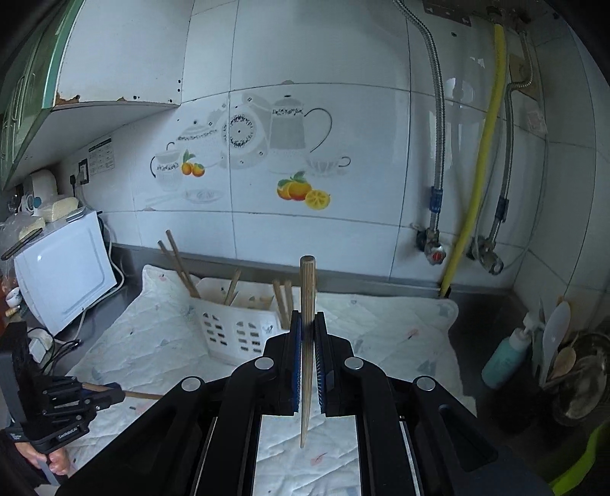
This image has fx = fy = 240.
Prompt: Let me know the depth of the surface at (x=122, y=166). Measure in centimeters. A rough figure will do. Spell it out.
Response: forty-seven centimetres

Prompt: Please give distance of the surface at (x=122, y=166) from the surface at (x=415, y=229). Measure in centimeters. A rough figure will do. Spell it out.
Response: seventy-four centimetres

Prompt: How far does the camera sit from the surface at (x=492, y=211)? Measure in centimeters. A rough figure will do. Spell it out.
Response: thirty-two centimetres

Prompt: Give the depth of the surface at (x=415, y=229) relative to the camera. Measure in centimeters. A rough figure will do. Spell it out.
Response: forty centimetres

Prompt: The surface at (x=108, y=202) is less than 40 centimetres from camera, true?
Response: no

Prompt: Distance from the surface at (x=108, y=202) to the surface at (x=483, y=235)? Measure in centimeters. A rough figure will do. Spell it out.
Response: ninety-nine centimetres

